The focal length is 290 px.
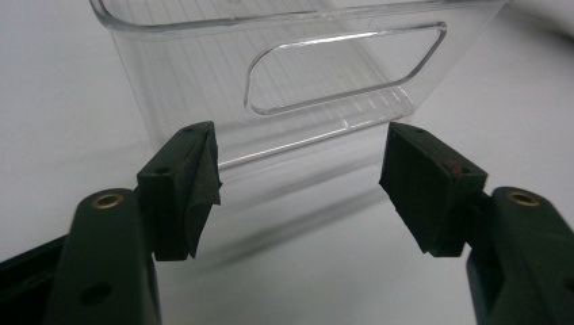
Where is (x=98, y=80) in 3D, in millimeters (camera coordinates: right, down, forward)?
(-101, -44, 156)

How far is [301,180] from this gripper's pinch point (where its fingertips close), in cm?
4.5

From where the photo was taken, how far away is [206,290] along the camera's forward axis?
118mm

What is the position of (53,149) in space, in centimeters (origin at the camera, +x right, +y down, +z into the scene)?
(-10.7, -0.6, 13.3)

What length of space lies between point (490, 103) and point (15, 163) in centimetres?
28.2

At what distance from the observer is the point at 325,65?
194mm

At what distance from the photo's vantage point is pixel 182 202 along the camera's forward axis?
0.076 m

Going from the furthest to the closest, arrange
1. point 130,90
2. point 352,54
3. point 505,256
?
point 352,54 > point 130,90 > point 505,256

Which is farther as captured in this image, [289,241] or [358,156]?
[358,156]

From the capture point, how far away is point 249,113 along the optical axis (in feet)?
0.495

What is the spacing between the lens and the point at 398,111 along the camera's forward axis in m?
0.186

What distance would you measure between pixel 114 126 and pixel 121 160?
0.020 meters

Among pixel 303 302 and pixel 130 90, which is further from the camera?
pixel 130 90

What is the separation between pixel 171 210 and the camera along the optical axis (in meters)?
0.074

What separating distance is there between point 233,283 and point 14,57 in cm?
16.3

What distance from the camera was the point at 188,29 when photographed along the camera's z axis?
0.230ft

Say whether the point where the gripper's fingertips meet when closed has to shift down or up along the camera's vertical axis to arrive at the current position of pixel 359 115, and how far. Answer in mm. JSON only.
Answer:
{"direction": "up", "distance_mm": 24}

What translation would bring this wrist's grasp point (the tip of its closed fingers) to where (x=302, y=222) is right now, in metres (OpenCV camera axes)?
(0.003, 0.033, 0.032)

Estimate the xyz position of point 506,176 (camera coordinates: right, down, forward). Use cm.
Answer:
(13.4, 0.8, 17.8)

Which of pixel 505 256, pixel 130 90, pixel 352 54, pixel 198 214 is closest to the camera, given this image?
pixel 505 256

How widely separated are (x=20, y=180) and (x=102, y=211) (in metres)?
0.089

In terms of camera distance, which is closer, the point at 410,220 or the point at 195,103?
the point at 410,220

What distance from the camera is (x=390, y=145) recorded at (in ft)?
0.336

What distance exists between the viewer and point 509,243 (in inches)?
2.42

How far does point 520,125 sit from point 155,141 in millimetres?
237

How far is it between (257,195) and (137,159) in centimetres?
5.9

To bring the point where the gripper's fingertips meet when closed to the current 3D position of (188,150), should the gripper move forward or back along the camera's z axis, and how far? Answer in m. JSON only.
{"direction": "back", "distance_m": 0.025}
